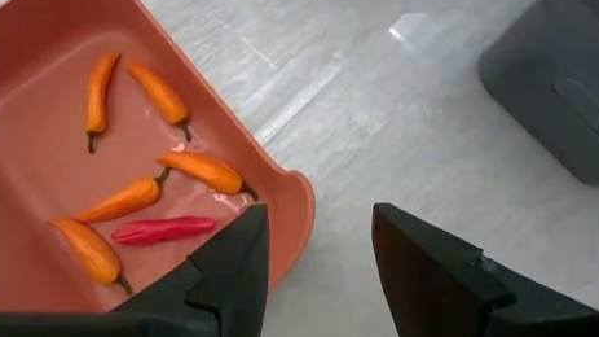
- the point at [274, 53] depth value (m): 0.281
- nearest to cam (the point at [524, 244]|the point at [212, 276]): point at [212, 276]
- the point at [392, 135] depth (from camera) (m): 0.281
